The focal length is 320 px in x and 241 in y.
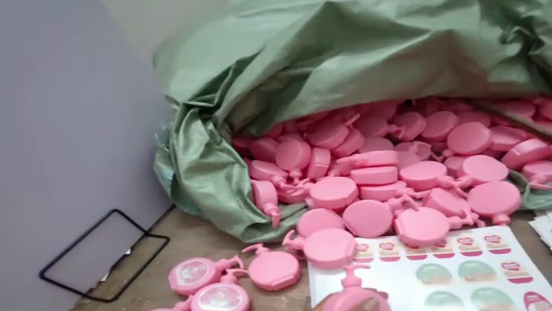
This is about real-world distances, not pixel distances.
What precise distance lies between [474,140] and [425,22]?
22.7 centimetres

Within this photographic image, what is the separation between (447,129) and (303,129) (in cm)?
24.4

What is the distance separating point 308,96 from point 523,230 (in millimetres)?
378

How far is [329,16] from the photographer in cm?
46.1

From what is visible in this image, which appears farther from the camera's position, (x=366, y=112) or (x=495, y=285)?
(x=366, y=112)

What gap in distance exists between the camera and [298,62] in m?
0.49

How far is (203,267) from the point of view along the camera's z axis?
41.7cm

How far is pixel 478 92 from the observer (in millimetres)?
505

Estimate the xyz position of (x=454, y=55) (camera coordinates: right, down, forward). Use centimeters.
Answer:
(23.2, -16.5, 45.4)

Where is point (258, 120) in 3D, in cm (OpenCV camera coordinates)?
(-2.4, -6.6, 56.9)

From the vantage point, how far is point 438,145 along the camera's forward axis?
0.56 meters

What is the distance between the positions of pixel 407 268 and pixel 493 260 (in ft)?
0.33

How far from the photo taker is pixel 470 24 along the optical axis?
43.8cm

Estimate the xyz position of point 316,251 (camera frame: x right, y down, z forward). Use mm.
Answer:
(48, 151, 365)

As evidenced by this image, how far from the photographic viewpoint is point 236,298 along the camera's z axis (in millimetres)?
349

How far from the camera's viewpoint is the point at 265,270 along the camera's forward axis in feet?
1.25

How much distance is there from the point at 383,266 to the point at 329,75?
1.072 feet

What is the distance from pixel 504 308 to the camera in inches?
10.13

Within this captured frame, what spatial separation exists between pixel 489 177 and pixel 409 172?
0.11 meters
